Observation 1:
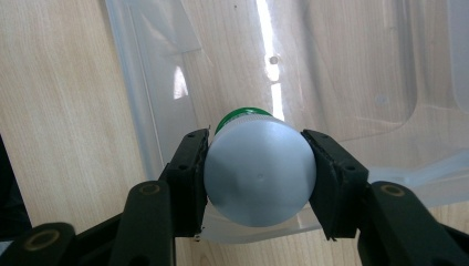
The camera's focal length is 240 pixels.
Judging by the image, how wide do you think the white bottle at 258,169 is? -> 4.0 cm.
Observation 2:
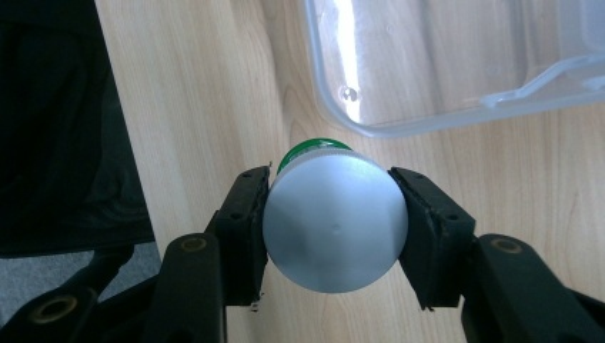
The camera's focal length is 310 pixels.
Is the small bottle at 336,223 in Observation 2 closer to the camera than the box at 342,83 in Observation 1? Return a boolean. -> True
